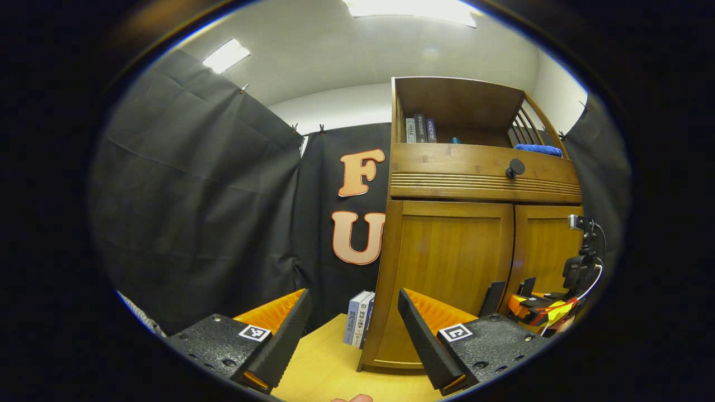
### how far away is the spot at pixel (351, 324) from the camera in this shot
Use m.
0.506

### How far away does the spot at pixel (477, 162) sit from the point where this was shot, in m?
0.322

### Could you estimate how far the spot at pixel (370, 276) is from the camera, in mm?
886

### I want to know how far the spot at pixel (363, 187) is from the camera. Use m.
0.988

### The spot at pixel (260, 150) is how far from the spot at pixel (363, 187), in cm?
62.6

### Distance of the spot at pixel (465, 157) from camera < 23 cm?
no

